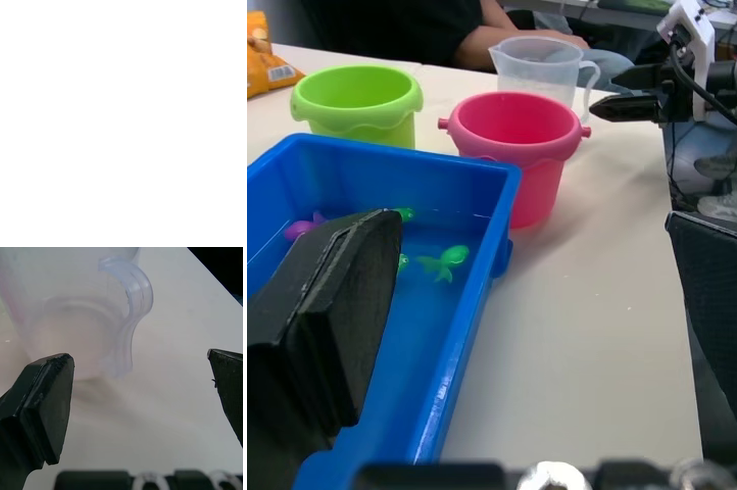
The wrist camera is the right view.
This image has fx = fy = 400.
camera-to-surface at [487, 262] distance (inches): 9.2
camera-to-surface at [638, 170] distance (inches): 17.4
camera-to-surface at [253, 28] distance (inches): 22.3
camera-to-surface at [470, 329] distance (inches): 8.0
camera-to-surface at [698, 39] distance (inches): 14.6
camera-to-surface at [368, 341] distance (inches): 2.9
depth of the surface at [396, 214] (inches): 3.7
